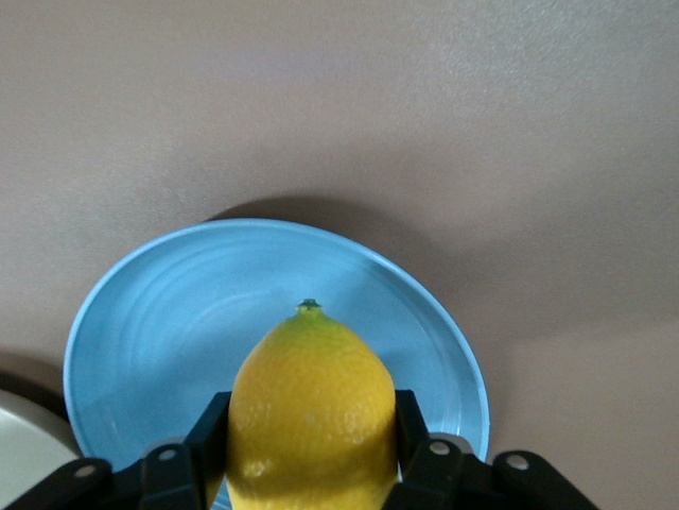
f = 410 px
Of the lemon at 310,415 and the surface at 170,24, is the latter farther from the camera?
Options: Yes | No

Yes

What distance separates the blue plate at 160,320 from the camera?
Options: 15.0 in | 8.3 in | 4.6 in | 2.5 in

8.3 in

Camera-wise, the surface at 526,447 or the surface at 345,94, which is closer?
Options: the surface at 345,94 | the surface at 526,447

the surface at 345,94

